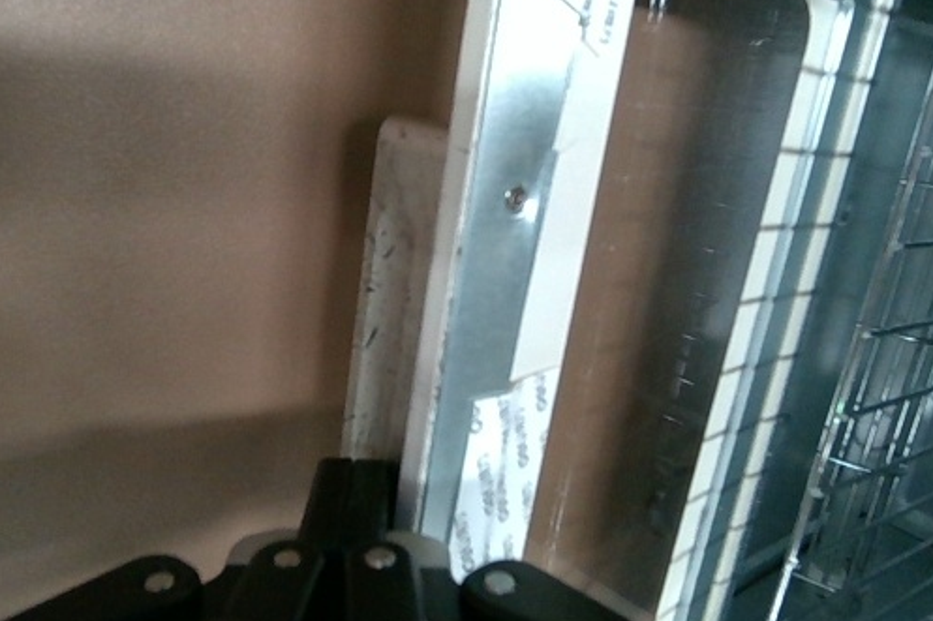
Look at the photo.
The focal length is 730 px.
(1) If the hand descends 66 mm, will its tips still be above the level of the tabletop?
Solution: nope
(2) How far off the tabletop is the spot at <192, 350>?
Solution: 0 mm
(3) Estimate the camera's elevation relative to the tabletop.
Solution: 144 mm
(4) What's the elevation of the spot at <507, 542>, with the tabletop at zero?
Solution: 53 mm
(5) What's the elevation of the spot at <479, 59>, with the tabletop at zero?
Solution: 50 mm
